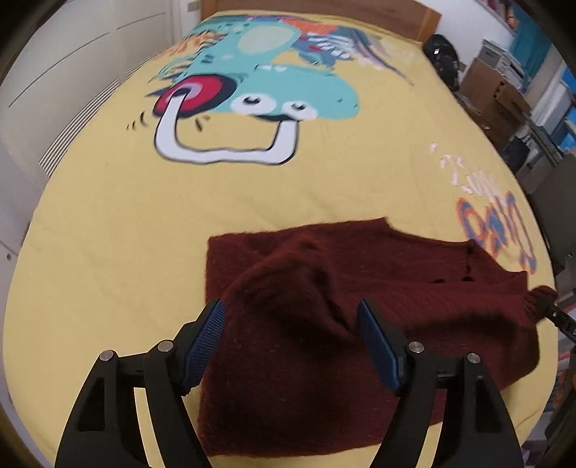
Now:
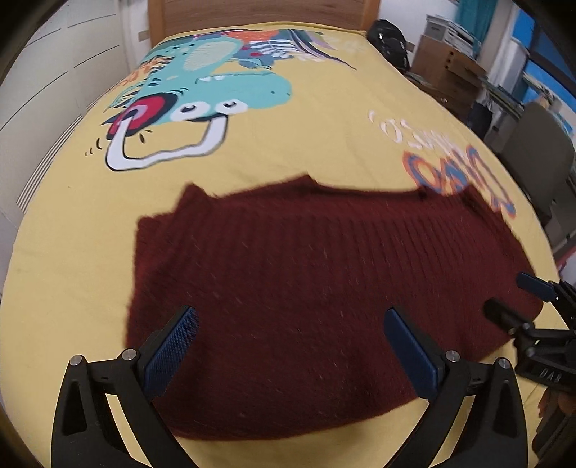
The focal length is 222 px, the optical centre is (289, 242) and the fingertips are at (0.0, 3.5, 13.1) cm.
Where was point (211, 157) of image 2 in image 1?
[284, 170]
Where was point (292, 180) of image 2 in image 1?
[370, 220]
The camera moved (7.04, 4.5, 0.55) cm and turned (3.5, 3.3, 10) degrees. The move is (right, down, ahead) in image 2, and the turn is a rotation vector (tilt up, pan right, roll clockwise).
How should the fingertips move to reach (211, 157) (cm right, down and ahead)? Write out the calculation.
In image 1: (284, 170)
Lens distortion: too large to triangulate
Depth by eye ~ 28.1 cm
Right of the camera ~ -10.9 cm
Down from the camera ~ -12.0 cm
From the fingertips = (right, down, depth) - fingertips = (-10.9, -12.0, 28.1) - (0.0, 3.5, 13.1) = (-10.9, -15.5, 15.0) cm
Between the fingers? no
